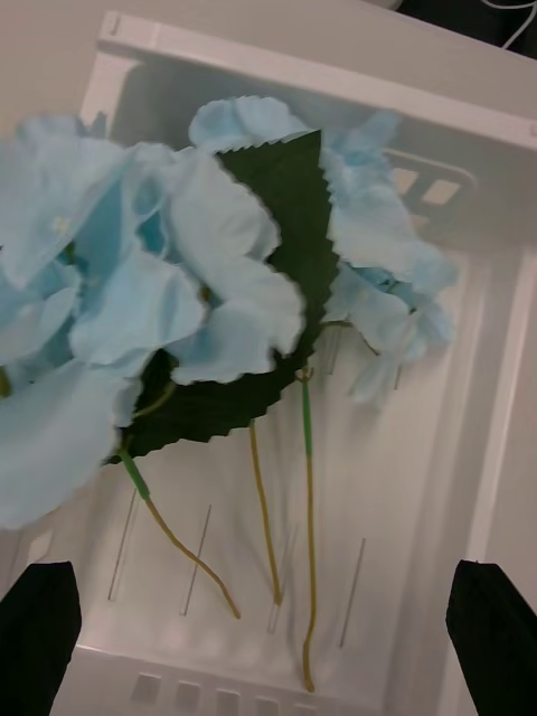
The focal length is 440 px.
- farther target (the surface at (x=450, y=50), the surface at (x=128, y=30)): surface at (x=450, y=50)
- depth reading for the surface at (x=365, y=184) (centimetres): 21.7
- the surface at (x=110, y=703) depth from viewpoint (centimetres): 24.6
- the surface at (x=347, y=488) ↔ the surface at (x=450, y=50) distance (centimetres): 34.7
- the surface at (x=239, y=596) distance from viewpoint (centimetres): 29.3
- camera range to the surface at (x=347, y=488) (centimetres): 30.4
